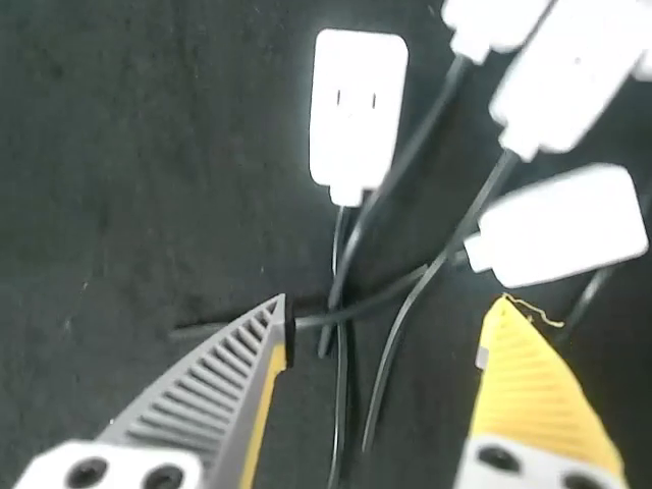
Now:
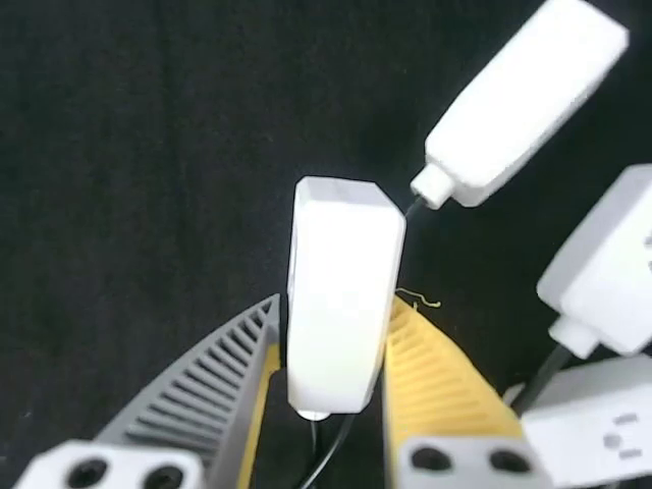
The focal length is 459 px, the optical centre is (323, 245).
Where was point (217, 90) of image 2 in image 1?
out of view
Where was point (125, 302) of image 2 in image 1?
[144, 177]
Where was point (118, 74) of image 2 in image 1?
out of view
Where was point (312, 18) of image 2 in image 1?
out of view
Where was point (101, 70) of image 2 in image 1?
out of view
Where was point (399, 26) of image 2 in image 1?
out of view
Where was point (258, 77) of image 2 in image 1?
out of view
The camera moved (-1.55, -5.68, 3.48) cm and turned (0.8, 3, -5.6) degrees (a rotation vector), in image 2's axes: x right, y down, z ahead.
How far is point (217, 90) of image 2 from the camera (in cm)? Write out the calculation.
In image 1: out of view, so can't triangulate
Depth by eye ≈ 15.7 cm
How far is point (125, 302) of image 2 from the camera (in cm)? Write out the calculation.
In image 1: (144, 177)
Lens distortion: small
Corrected for the turn = (144, 177) rotated by (-0.8, -3, 5.6) degrees = (124, 163)
Disparity in y = 163 − 302 = -139 px
Pixels from centre = 163 − 245 = -82 px
Depth = (focal length × move down − pixels from centre × move ahead) / disparity = (459 × (-5.68) − (-82) × 3.48) / (-139) = (-2607.12 − (-285.36)) / (-139) = -2321.76 / (-139) = 16.7 cm
